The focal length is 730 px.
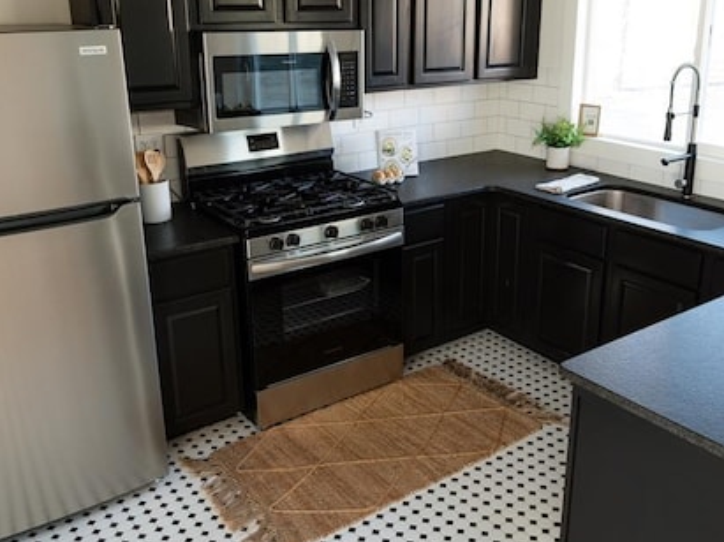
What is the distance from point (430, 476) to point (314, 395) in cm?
70

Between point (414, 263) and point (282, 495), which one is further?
point (414, 263)

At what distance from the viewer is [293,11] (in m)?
3.14

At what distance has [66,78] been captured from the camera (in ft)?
7.60

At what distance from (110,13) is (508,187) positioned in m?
1.95

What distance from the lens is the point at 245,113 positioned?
3.14 m

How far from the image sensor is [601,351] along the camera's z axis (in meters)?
1.90

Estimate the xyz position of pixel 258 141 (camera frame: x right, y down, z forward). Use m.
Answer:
(-0.49, -0.61, 3.47)

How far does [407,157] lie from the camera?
3.86 metres

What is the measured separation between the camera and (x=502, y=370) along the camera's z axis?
3.66 meters

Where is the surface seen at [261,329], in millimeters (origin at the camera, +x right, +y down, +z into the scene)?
(-414, 243, 3108)

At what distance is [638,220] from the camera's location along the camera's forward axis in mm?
3069

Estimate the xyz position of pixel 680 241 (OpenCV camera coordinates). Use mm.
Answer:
(1272, -115, 2831)

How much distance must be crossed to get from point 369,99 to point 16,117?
1.96 meters

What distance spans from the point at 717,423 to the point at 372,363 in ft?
6.74

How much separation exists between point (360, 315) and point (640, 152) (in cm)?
165

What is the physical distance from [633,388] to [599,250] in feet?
5.33

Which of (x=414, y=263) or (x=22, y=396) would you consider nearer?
(x=22, y=396)

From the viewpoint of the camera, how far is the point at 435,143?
418cm

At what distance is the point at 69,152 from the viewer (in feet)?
7.81

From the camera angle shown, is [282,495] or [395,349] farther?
[395,349]
